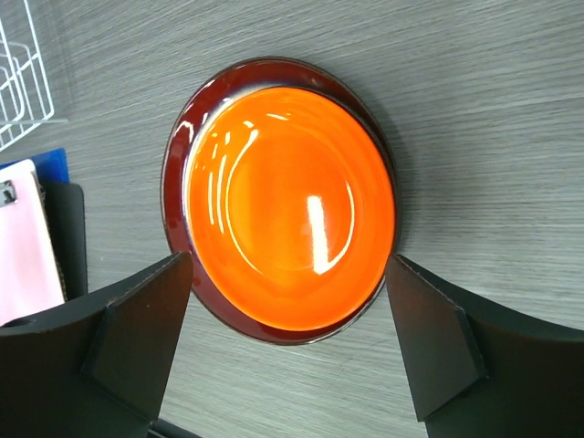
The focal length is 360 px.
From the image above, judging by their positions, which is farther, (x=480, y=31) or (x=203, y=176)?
(x=203, y=176)

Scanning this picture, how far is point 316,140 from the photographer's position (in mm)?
217

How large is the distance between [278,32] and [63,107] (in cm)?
29.0

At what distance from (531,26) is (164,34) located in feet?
0.890

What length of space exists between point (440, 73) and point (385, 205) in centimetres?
8.3

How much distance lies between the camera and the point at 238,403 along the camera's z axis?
321 mm

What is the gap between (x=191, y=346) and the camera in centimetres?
34.3

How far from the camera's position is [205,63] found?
288 mm

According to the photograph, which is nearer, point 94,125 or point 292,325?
point 292,325

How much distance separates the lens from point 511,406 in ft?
0.216

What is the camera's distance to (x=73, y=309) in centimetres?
8.4

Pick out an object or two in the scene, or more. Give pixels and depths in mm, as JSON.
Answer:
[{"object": "orange plate", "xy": [290, 205], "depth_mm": 234}]

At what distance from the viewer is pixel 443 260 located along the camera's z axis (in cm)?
21.5

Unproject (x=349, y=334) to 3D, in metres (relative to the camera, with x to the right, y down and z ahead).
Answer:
(0.040, 0.083, 0.255)

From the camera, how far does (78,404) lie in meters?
0.073

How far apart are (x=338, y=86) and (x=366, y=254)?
100 mm

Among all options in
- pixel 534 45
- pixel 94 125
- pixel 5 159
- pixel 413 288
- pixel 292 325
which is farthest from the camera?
pixel 5 159

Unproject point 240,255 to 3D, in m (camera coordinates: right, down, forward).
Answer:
(-0.038, 0.026, 0.257)
